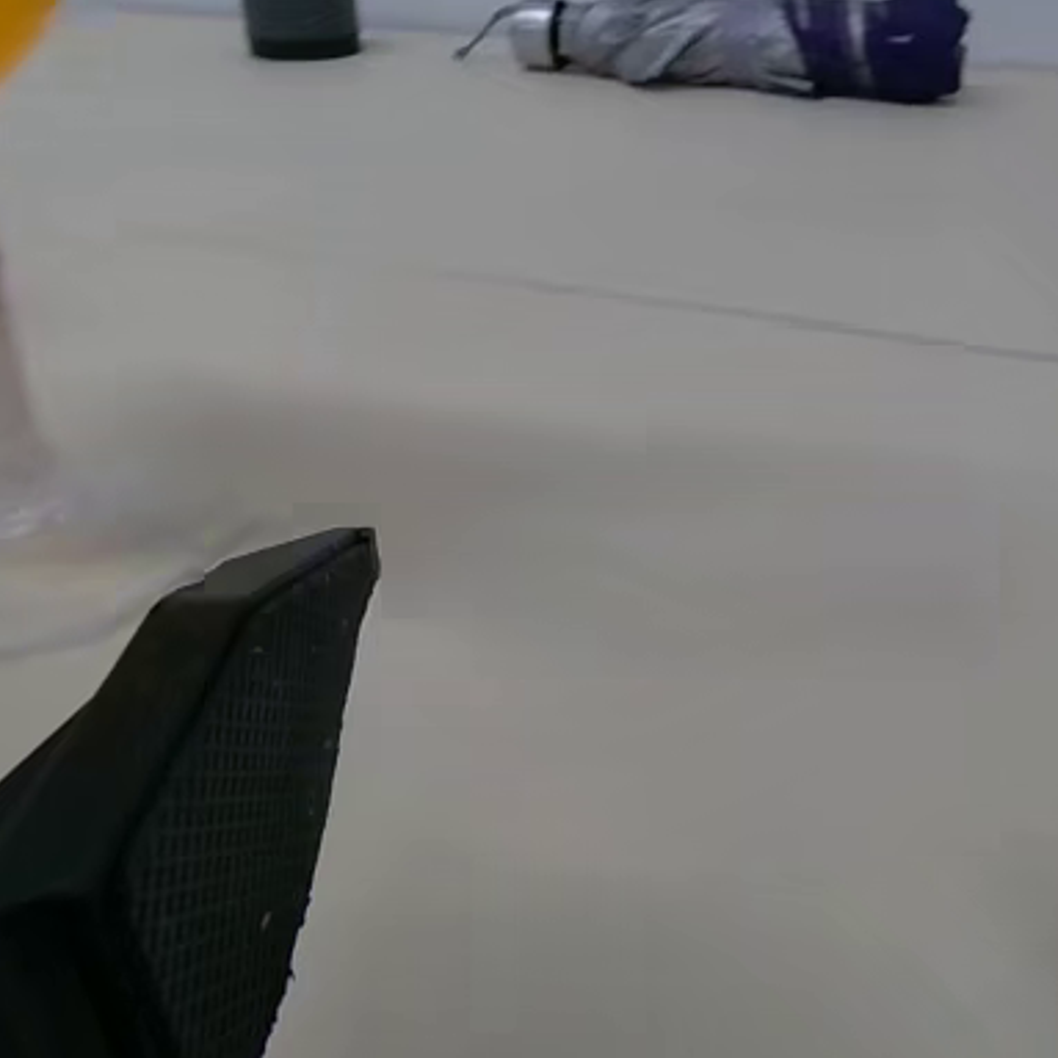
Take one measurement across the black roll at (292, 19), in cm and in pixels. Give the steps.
True size ≈ 6.4 cm
Edge pixels: (244, 19), (357, 19)
Size in pixels = 357 - 244 = 113 px
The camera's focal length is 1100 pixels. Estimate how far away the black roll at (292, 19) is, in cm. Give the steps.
Distance = focal length * true size / size in pixels = 1100 * 6.4 / 113 = 62.3 cm
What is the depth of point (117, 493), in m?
0.23
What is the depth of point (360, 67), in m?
0.61
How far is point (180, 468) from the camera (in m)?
0.24
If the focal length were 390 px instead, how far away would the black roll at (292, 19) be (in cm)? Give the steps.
Distance = focal length * true size / size in pixels = 390 * 6.4 / 113 = 22.1 cm
